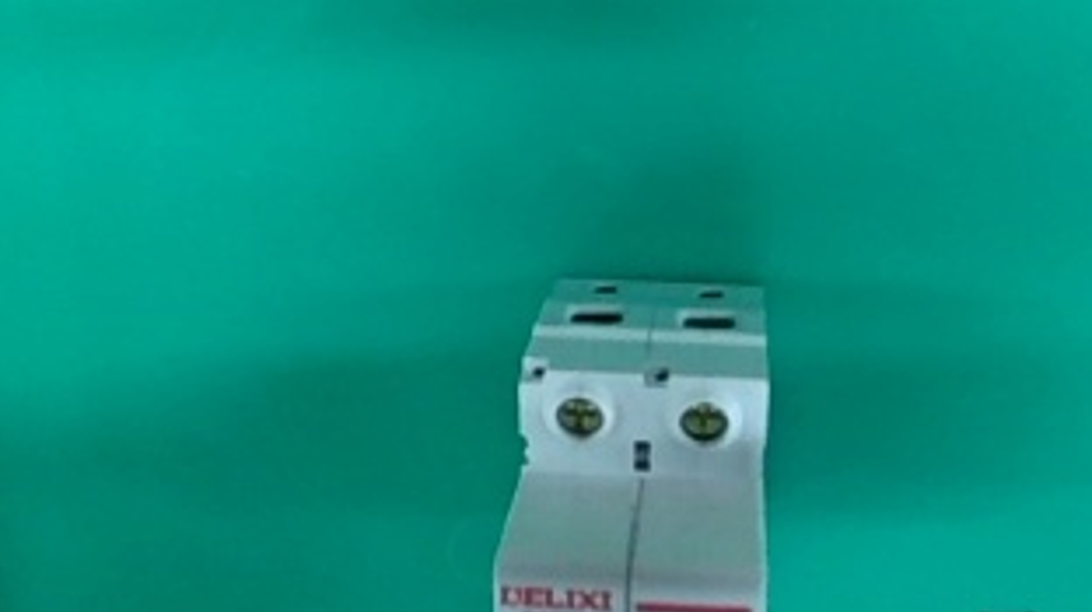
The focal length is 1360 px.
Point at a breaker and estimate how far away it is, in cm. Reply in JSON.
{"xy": [642, 564], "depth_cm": 17.7}
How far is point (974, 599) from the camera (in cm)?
24.3
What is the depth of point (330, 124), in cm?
22.6
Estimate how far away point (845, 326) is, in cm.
23.1
